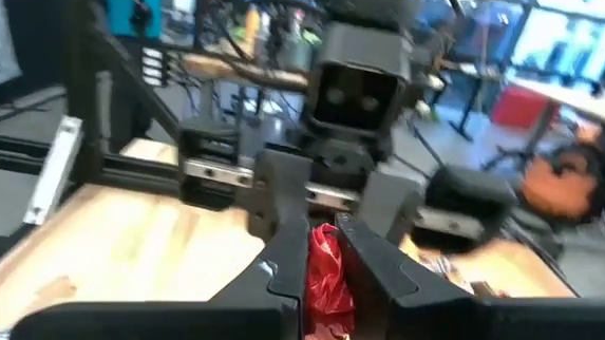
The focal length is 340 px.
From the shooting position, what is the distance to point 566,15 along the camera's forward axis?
3.947 metres

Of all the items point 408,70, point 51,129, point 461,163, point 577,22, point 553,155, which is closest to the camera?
point 408,70

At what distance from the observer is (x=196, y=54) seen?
5.180ft

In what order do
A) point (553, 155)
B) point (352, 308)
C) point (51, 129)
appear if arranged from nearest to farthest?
point (352, 308), point (51, 129), point (553, 155)

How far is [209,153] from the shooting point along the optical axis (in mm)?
199

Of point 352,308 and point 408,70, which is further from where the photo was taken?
point 408,70

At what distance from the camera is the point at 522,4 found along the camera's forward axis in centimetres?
400.1

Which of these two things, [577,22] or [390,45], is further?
[577,22]

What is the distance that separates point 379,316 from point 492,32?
495.1 centimetres

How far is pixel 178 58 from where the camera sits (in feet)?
5.158

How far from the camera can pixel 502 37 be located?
4134 mm

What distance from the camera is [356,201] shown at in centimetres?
18.8

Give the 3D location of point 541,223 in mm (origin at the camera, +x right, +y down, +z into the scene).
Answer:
(1749, 391, 2531)

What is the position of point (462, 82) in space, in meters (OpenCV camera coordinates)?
(1.984, -1.077, 4.279)

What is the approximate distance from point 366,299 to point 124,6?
168.3 centimetres

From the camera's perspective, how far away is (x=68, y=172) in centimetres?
46.5

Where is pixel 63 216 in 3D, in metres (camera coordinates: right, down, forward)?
(-0.318, 0.063, 0.447)

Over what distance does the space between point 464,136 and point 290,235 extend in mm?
4430

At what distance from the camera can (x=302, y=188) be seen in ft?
0.554

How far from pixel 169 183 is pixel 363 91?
44.5 cm

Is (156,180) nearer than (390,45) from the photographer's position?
No

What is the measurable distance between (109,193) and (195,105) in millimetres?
1225

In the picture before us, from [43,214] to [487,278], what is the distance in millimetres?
613
